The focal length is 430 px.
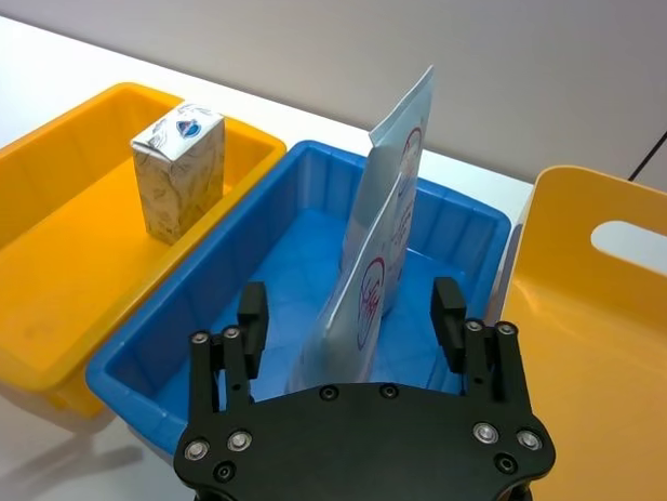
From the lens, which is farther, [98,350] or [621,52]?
[621,52]

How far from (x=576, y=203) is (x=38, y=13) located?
66.7cm

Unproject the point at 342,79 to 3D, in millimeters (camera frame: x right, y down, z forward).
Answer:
(9, -179, 444)

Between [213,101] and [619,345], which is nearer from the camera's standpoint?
[619,345]

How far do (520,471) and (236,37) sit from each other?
48.1 centimetres

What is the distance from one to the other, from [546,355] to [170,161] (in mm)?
293

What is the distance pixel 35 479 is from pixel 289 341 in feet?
0.549

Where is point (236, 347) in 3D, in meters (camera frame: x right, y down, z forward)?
(-0.033, 0.033, 0.145)

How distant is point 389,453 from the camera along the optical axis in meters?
0.102

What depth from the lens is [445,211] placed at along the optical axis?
32.4cm

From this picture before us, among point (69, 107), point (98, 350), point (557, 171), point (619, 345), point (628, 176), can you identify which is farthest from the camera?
point (69, 107)

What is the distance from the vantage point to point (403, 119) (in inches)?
7.45

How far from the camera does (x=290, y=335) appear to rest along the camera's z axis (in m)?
0.312

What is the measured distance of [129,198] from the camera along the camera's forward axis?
377 mm

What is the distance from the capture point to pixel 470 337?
147mm

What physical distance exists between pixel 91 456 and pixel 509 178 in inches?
16.98

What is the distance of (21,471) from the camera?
9.59 inches

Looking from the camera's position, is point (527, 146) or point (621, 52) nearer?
point (621, 52)

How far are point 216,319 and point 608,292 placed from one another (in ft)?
0.962

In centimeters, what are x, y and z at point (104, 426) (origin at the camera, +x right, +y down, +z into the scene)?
(-14.1, 10.9, 26.0)

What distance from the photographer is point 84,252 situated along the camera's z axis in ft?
1.111

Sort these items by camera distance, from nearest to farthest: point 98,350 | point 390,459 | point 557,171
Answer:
point 390,459, point 98,350, point 557,171

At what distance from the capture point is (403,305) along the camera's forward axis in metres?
0.333
